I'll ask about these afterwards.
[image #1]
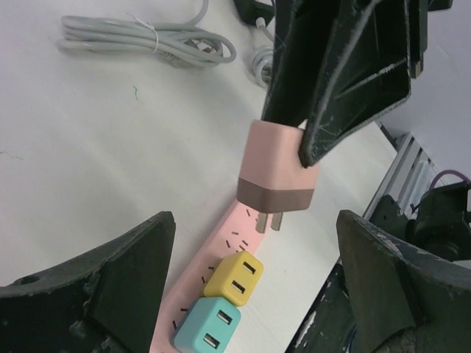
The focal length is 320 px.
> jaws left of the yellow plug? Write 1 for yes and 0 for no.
0
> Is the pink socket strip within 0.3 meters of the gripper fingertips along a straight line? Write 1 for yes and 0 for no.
1
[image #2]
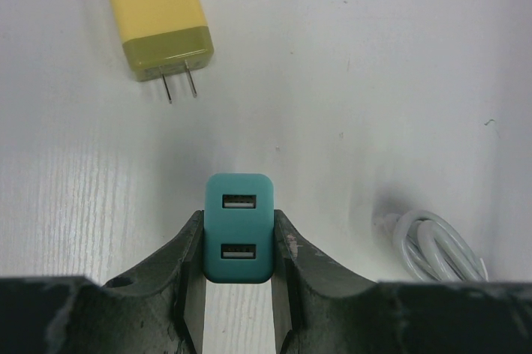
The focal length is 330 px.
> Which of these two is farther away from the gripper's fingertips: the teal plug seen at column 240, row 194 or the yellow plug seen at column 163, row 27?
the yellow plug
